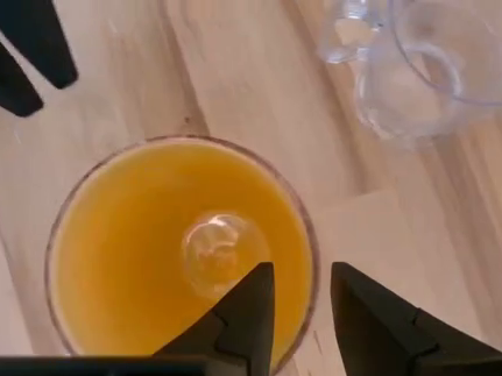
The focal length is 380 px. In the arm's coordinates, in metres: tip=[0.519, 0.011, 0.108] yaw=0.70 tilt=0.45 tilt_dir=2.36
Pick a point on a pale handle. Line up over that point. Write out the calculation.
Pale handle: pixel (338, 51)
Spot straight below the gripper: (298, 260)
Error right in the picture ≈ 0.024 m
Error up in the picture ≈ 0.123 m
Picture right, in the arm's axes = (cos(yaw), sin(yaw)) = (cos(0.70), sin(0.70)) = (0.765, 0.644)
Picture up, in the arm's axes = (-sin(yaw), cos(yaw)) = (-0.644, 0.765)
Move = error right × picture right + error up × picture up = 0.024 × (0.765, 0.644) + 0.123 × (-0.644, 0.765) = (-0.061, 0.110) m
New position = tip + move = (0.519, 0.011) + (-0.061, 0.110) = (0.458, 0.121) m
Length of the move = √((-0.061)² + 0.110²) = 0.126 m
Lined up already (within 0.02 m)? 0.126 ≥ 0.02, so no
